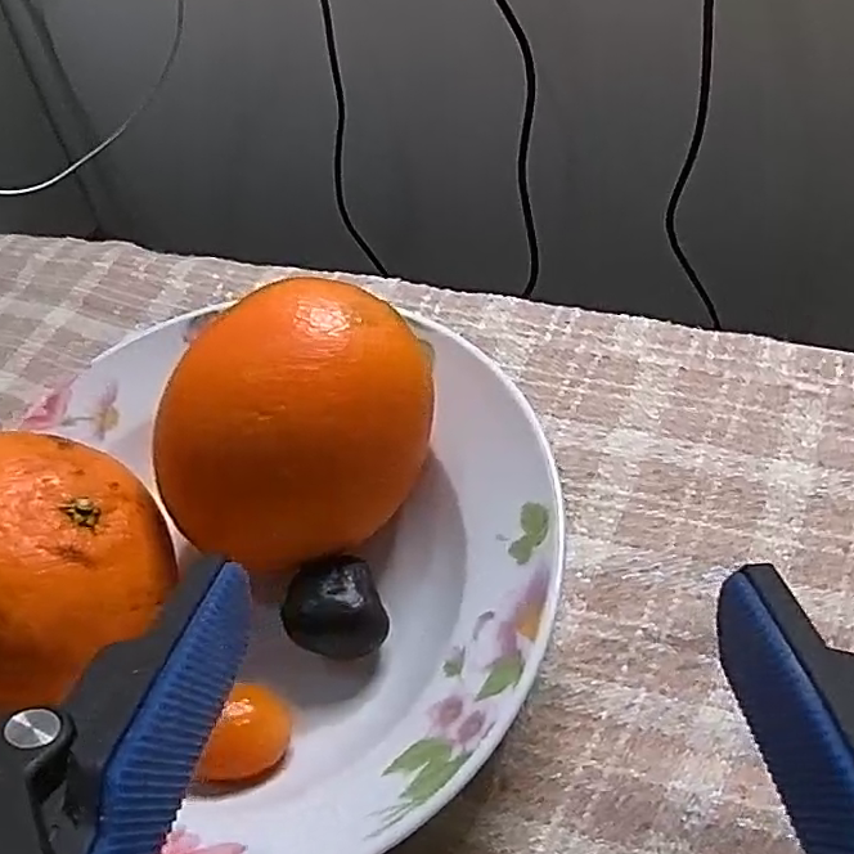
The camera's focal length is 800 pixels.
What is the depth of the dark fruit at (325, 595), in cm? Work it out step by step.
Actual span ≈ 2.5 cm
Edge pixels: (312, 560), (350, 659)
Span in the image = sqrt((350 - 312)^2 + (659 - 560)^2) = 106 px
Depth = focal length * actual span / span in the image = 800 * 2.5 / 106 = 18.9 cm
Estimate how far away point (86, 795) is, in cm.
6.5
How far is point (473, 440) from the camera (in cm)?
20.3
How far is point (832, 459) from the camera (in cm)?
21.0
